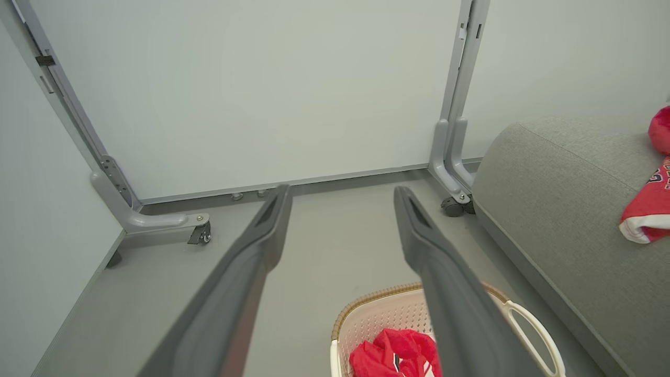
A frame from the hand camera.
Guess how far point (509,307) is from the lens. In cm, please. That's 39.4 cm.
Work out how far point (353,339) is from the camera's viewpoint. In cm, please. Looks like 42.0 cm.
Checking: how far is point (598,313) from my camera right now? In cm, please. It's 37.7 cm away.
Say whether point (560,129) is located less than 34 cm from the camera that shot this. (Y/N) N.
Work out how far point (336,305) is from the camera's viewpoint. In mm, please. The depth is 563 mm.
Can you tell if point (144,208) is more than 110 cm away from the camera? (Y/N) N.
